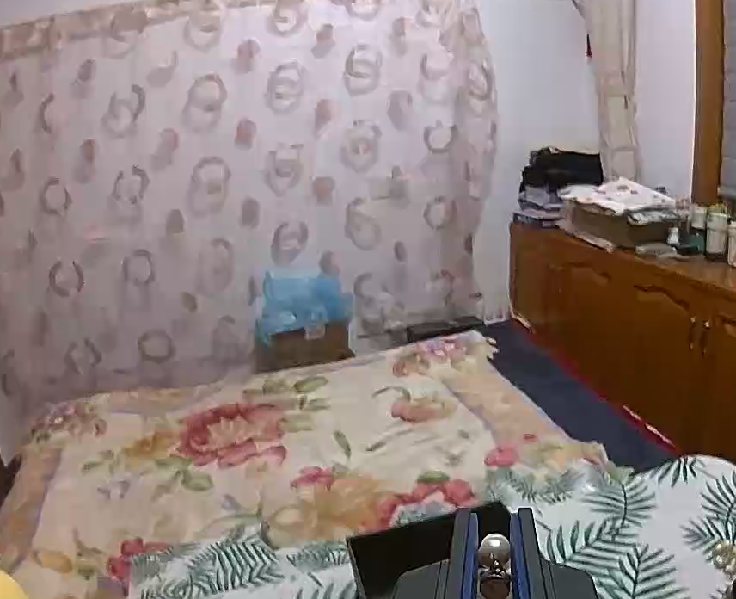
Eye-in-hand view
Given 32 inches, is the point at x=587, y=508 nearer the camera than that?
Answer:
yes
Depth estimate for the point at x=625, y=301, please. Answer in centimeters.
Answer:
169.1 centimeters
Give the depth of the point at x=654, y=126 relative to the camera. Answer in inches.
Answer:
75.9 inches
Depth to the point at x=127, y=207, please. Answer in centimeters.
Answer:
190.0 centimeters
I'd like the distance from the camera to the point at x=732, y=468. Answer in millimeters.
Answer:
446 millimeters
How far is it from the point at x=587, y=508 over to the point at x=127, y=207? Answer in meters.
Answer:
1.951 meters
